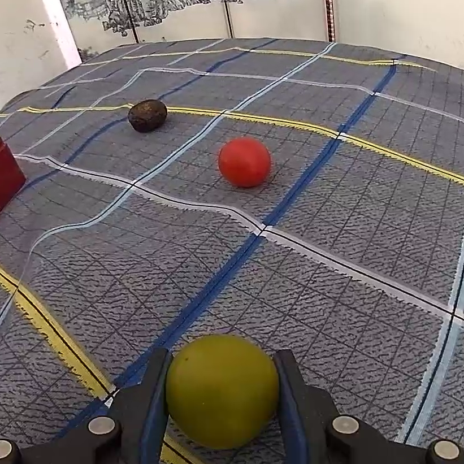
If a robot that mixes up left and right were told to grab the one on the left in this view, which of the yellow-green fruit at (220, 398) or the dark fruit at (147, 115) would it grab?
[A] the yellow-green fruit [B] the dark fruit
A
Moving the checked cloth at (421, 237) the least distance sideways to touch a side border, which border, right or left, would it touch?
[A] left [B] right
B
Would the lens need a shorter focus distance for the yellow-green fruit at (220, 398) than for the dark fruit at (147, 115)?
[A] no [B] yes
B
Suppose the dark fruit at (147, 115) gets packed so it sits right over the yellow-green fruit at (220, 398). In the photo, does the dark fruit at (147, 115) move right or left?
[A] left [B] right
B
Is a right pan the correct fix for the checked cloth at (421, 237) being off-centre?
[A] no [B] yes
B
